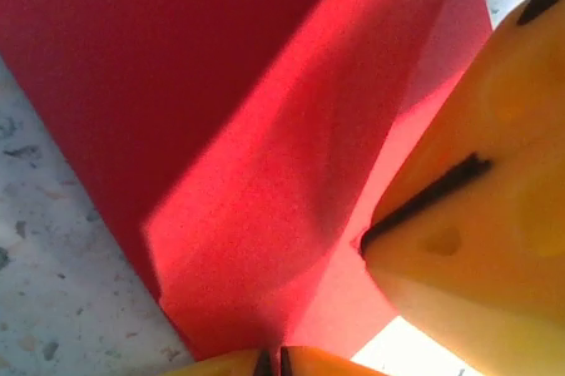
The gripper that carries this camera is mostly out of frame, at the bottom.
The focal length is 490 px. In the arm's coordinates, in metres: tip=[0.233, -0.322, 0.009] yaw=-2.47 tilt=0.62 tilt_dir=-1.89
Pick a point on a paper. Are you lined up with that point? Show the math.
Paper: at (176, 53)
Going straight down, the gripper lands at: (270, 369)
Error right in the picture ≈ -0.017 m
Error up in the picture ≈ 0.057 m
Picture right, in the arm's axes = (cos(yaw), sin(yaw)) = (cos(-2.47), sin(-2.47)) = (-0.783, -0.622)
Picture up, in the arm's axes = (-sin(yaw), cos(yaw)) = (0.622, -0.783)
Move = error right * picture right + error up * picture up = -0.017 * (-0.783, -0.622) + 0.057 * (0.622, -0.783) = (0.049, -0.034) m
Goal = tip + move = (0.233, -0.322) + (0.049, -0.034) = (0.282, -0.356) m
Distance to move = sqrt(0.049^2 + (-0.034)^2) = 0.060 m
Lined up (within 0.02 m)? 0.060 >= 0.02, so no
